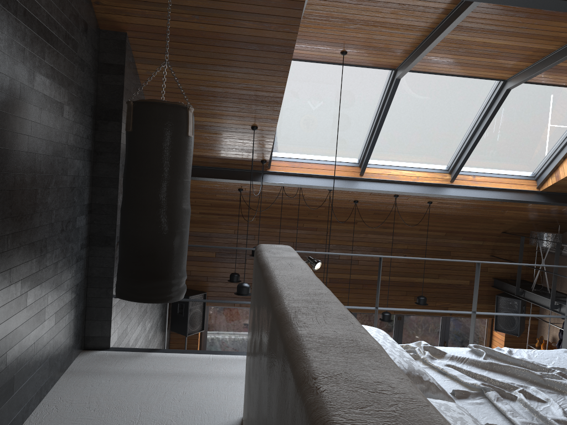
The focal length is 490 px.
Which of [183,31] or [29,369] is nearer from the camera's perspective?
[29,369]

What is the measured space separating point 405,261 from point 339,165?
3224mm

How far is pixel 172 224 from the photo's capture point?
307 centimetres

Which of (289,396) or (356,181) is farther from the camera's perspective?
(356,181)

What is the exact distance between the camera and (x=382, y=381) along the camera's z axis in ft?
3.09

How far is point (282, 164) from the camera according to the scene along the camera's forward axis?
22.0 ft

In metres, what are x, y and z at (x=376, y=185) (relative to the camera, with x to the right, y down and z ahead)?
(1.29, -0.36, 6.80)

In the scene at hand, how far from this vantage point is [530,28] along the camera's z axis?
4364 millimetres

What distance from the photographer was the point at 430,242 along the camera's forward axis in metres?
9.16

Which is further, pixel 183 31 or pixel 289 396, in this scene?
pixel 183 31

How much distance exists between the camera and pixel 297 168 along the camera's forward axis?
6710 mm

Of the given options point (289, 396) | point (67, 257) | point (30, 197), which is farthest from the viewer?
point (67, 257)

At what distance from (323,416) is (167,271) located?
7.98 feet

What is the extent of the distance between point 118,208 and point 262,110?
1845 mm

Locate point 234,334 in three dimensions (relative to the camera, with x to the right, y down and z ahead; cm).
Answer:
(-94, 236, 941)

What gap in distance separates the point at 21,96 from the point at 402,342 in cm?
875

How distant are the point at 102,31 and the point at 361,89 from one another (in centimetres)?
307

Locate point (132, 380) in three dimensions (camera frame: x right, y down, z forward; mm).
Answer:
(-1090, 1217, 3534)

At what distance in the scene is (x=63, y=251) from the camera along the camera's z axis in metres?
3.39

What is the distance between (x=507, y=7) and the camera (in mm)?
4023

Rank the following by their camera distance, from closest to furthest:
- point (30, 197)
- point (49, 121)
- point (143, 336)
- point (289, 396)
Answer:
point (289, 396), point (30, 197), point (49, 121), point (143, 336)

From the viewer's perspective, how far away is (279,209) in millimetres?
8156

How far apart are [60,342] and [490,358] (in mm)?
2796
